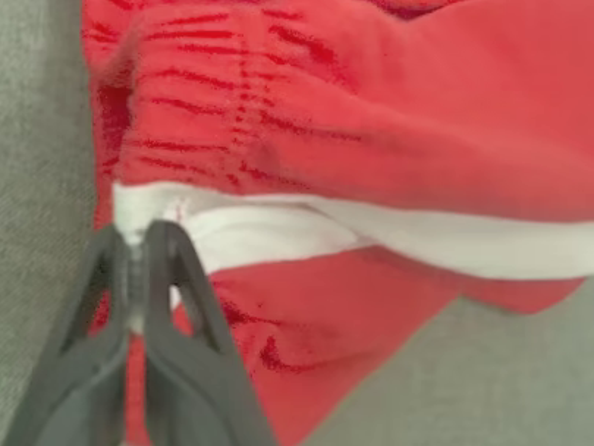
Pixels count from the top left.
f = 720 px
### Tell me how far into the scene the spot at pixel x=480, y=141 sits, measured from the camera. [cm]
About 18.3 cm.

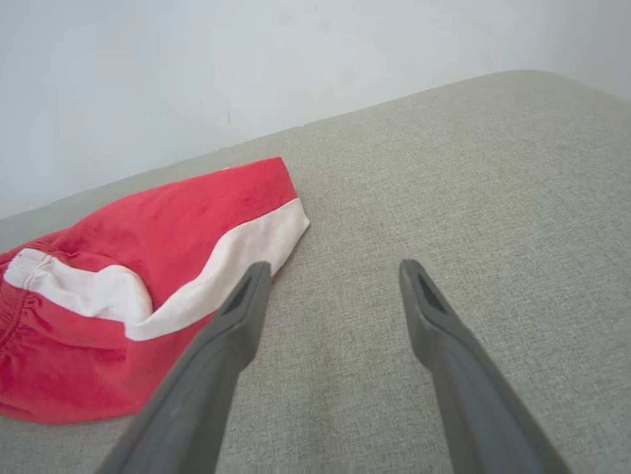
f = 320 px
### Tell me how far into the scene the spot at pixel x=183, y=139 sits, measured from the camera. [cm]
About 61.8 cm.

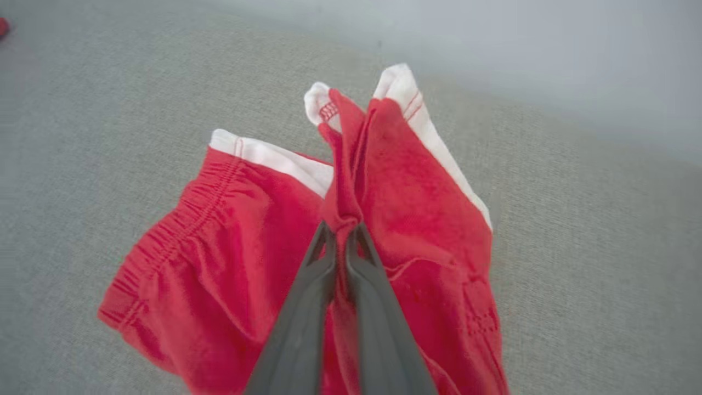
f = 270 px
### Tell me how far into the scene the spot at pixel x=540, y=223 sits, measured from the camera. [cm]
About 18.4 cm.

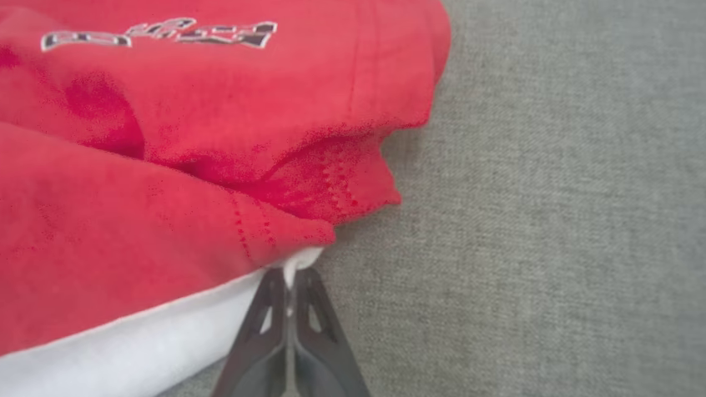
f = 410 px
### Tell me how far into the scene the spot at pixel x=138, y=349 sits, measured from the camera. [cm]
About 10.5 cm.

